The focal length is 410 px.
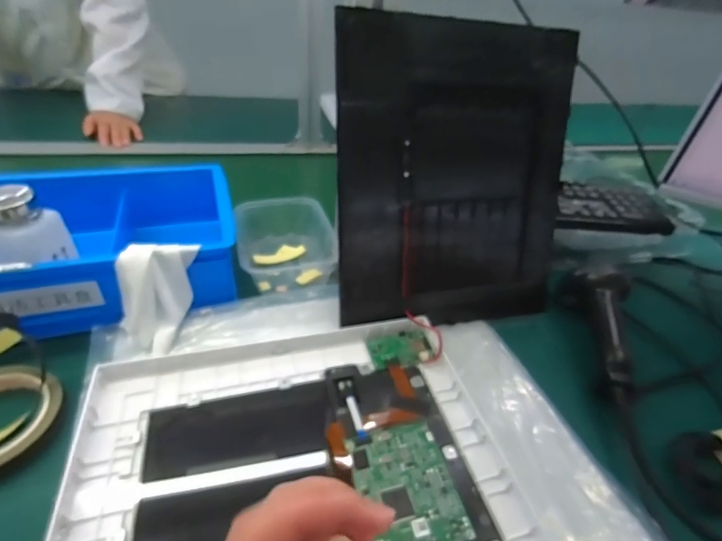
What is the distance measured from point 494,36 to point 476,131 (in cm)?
8.6

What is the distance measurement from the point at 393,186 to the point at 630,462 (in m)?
0.323

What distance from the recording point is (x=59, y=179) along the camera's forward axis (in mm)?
455

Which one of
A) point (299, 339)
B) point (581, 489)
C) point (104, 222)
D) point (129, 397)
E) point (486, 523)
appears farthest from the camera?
point (104, 222)

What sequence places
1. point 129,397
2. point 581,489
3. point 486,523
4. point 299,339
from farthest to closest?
point 299,339, point 129,397, point 581,489, point 486,523

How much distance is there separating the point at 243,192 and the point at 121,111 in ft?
1.038

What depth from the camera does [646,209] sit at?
0.570 m

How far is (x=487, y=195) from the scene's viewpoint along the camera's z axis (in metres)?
0.422

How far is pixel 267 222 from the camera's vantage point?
57.7 centimetres

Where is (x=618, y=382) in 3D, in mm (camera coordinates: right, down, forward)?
(243, 105, 378)

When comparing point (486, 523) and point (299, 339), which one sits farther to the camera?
point (299, 339)

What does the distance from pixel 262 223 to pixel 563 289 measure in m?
0.408

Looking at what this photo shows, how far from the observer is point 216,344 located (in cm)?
39.8

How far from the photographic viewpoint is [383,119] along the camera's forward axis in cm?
36.6

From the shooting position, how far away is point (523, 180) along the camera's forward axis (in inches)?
16.94

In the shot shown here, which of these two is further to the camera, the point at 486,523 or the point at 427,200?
the point at 427,200

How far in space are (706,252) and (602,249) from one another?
7.88 inches

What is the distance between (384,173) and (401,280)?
0.110 m

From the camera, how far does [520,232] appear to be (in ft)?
1.478

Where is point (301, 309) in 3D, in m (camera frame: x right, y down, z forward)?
(-0.064, 0.042, 0.440)

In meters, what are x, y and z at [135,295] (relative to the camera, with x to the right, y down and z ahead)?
(-0.208, 0.022, 0.378)

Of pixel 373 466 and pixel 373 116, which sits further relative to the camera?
pixel 373 116

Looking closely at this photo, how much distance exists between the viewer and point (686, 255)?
2.153ft
